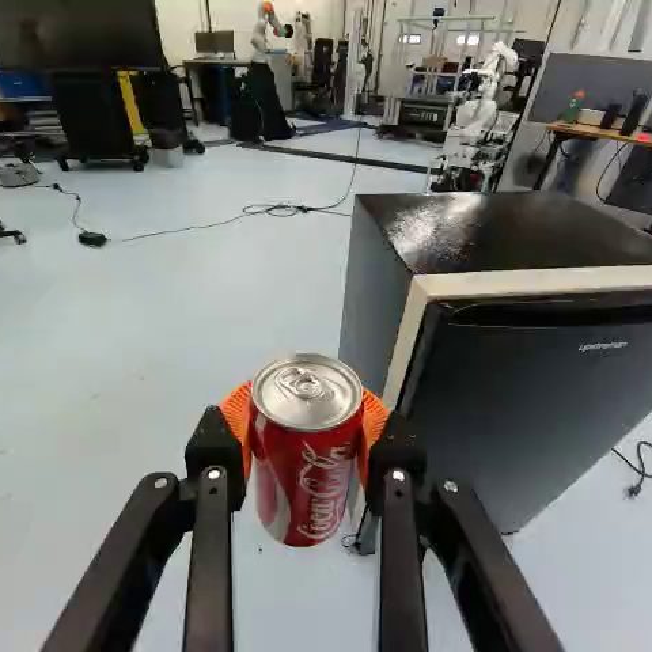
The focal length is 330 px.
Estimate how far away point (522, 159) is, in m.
3.06
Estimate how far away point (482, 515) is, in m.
0.11
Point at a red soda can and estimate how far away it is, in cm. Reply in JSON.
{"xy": [303, 492], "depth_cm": 17.1}
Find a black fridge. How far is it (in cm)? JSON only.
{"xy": [520, 322], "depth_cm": 38.9}
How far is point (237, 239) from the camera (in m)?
2.41
